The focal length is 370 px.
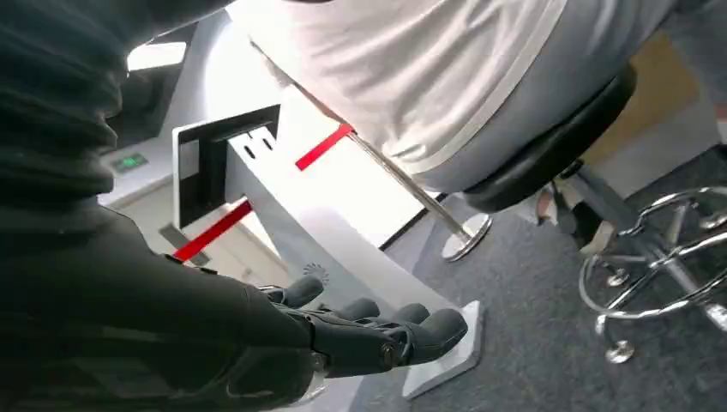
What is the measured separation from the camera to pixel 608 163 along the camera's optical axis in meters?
1.221

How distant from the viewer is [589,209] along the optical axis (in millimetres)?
801

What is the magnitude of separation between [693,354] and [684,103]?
0.762 metres

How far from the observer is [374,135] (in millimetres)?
718

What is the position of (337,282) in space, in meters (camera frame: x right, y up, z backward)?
(-0.092, -0.255, -1.286)

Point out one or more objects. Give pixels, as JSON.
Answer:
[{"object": "white gate post", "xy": [283, 196]}]

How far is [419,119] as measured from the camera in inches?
24.87

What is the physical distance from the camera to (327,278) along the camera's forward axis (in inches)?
50.96

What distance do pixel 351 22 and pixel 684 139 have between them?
3.662 ft

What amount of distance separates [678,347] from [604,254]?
0.837 ft

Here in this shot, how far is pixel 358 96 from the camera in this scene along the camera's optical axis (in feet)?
2.160

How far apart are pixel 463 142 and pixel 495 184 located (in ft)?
0.381

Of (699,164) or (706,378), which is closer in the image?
(706,378)

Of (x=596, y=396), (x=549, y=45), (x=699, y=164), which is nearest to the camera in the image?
(x=549, y=45)

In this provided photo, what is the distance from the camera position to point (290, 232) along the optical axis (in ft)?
4.258

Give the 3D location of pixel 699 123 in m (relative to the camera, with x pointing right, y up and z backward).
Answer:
(0.980, 0.250, -1.071)

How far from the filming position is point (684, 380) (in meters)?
0.650

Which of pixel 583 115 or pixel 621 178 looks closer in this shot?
pixel 583 115
